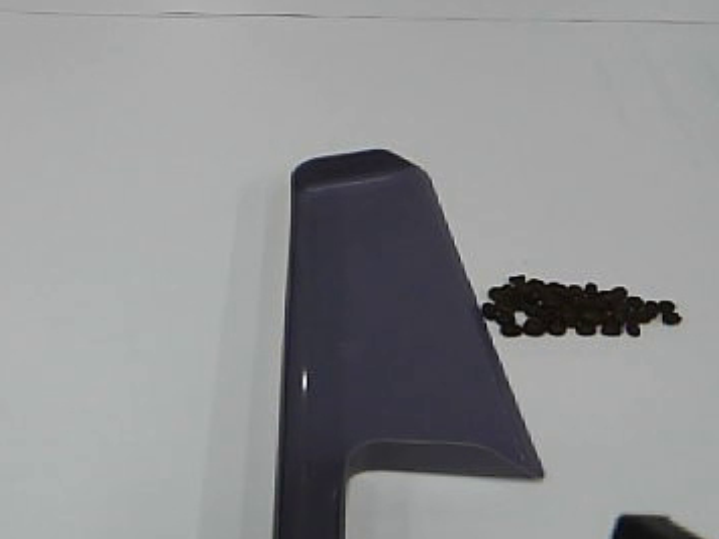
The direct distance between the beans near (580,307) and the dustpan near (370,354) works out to 4.6 in.
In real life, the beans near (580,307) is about 3.8 in long.
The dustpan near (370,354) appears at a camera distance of 18.7 in.
